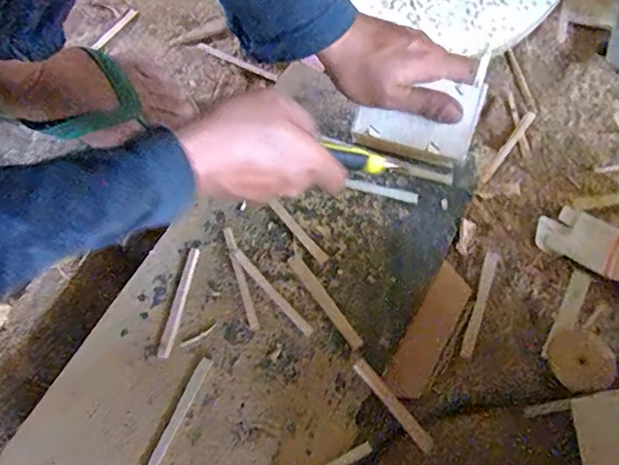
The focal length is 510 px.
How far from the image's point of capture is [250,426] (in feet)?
1.236

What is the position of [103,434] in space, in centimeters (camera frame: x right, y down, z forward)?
(-15.0, 14.8, 37.1)

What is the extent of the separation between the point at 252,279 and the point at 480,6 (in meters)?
0.362

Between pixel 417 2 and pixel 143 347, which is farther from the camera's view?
pixel 417 2

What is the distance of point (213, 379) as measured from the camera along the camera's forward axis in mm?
390

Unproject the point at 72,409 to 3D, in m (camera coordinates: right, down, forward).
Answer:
(-0.176, 0.131, 0.377)

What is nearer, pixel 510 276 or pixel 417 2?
pixel 510 276

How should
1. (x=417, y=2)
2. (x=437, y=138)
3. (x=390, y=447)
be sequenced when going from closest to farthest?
(x=390, y=447), (x=437, y=138), (x=417, y=2)

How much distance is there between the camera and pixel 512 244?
44.2cm

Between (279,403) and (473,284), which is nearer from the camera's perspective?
(279,403)

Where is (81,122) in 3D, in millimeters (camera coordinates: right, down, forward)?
(-204, -98, 454)

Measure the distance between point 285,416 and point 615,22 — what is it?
0.516 meters

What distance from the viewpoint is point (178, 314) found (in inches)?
16.11

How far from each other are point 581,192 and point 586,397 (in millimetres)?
188

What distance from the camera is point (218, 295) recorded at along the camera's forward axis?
41.6 centimetres

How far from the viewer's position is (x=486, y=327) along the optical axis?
0.411 meters

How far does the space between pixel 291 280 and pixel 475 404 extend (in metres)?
0.171

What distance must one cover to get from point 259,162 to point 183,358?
175 mm

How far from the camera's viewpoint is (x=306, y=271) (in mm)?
424

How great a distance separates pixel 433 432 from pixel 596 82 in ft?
1.245

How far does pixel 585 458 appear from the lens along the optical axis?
1.178 feet

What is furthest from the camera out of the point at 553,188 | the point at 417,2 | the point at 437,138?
the point at 417,2

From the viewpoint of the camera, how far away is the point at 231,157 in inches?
12.12
